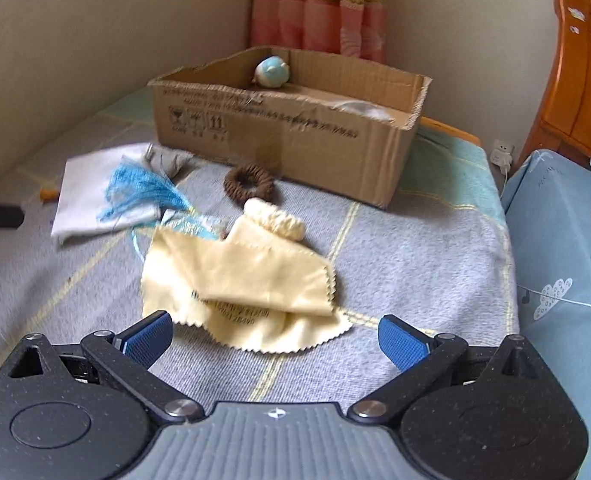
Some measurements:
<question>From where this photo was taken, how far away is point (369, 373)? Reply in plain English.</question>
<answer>I'd estimate 162 millimeters.</answer>
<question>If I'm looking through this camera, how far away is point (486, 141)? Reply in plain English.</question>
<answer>Roughly 1047 millimeters.</answer>
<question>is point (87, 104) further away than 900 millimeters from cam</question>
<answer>No.</answer>
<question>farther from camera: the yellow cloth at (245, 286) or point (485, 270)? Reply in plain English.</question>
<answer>Point (485, 270) is more distant.</answer>
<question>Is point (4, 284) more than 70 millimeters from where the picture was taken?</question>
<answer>Yes.</answer>
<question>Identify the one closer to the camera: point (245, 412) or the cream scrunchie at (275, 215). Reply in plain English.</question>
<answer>The closer one is point (245, 412).</answer>
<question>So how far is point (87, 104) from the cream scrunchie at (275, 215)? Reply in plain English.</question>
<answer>My estimate is 415 millimeters.</answer>
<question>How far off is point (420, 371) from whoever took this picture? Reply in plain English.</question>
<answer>It's about 71 millimeters away.</answer>
